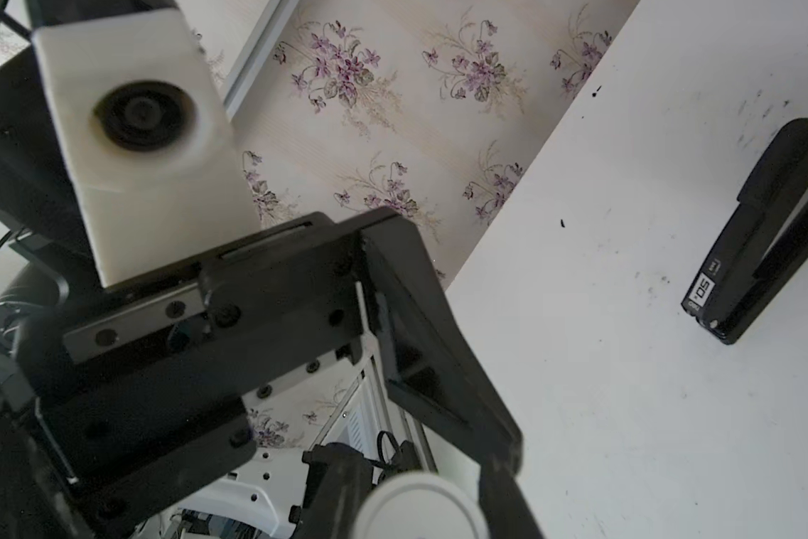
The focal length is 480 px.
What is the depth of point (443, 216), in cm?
76.3
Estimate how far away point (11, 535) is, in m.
0.097
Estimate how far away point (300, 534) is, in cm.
7.6
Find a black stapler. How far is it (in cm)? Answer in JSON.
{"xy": [806, 182], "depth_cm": 31.8}
